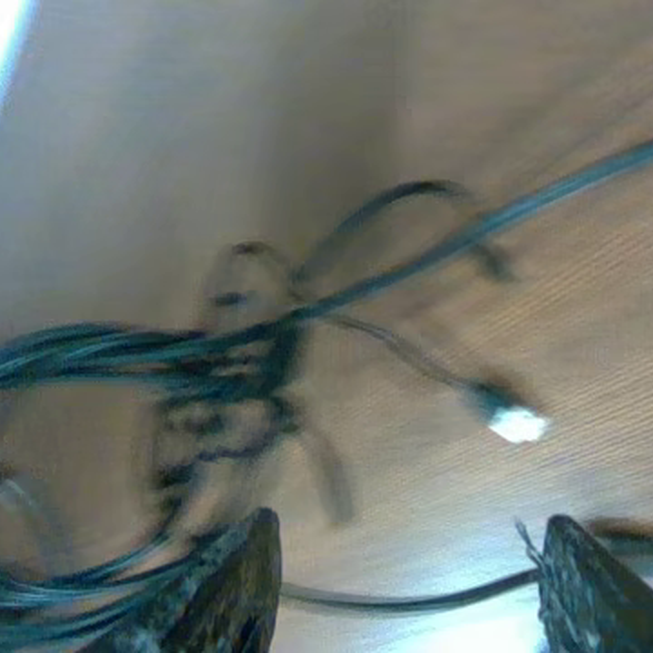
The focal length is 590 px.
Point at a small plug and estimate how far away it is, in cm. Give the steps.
Location: (516, 419)
Edge pixels: (472, 388), (538, 439)
Size in the image = √((538 − 472)² + (439 − 388)²) = 83 px
Physical size ≈ 3.7 cm
Depth = focal length × physical size ÷ size in the image = 590 × 3.7 ÷ 83 = 26.3 cm
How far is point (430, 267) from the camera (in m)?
0.275
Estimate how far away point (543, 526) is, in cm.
25.9
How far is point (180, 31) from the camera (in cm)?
36.4
